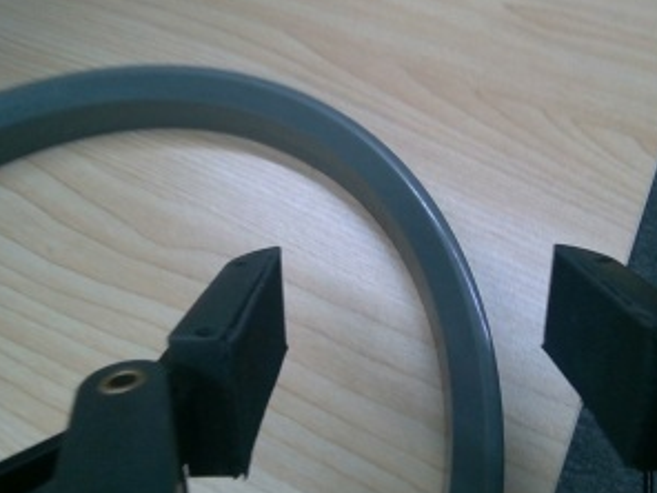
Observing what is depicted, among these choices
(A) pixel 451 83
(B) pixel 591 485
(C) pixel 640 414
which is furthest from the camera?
(B) pixel 591 485

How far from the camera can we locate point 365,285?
156 millimetres

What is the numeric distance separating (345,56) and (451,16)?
52 millimetres

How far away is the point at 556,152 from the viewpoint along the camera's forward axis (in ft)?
0.558

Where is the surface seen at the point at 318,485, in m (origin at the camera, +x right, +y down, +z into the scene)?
(-0.002, 0.065, 0.130)

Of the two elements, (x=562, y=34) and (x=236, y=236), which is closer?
(x=236, y=236)

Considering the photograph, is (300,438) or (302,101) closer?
(300,438)

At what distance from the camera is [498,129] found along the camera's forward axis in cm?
17.9

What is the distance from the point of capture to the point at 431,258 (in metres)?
0.143

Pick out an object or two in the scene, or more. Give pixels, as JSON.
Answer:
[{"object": "ring", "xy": [396, 196]}]

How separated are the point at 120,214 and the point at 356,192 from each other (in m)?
0.088

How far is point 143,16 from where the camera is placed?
244 millimetres

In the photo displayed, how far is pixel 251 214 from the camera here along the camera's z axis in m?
0.177

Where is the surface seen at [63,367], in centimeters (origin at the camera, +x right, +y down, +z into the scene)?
(-8.3, 3.8, 16.0)

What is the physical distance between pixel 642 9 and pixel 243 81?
175mm

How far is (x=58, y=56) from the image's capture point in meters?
0.237

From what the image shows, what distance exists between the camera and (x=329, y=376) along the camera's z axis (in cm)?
14.4
